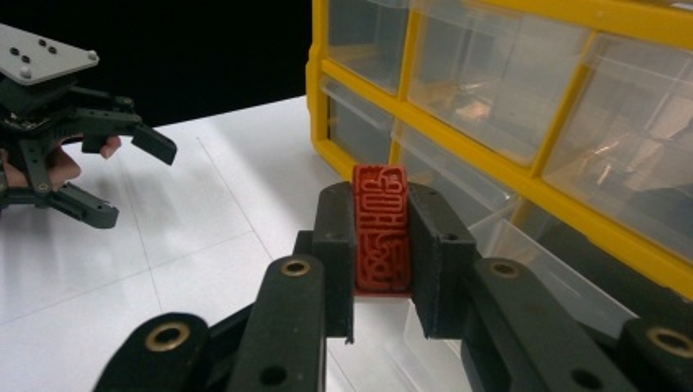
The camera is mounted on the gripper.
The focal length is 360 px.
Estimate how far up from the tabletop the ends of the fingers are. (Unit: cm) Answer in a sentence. The tips are 16.6 cm up.
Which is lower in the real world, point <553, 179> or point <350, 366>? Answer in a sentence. Point <350, 366> is lower.
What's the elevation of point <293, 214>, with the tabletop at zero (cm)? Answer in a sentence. Its height is 0.0 cm.
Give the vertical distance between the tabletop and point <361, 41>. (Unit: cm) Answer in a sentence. Its height is 15.0 cm.
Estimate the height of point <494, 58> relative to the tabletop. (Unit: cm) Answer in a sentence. Its height is 17.5 cm.
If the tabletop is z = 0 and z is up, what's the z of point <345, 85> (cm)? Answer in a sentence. It's 10.7 cm up.
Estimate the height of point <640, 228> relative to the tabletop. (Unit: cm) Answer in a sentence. Its height is 12.6 cm.
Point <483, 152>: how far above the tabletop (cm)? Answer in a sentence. It's 12.0 cm up.
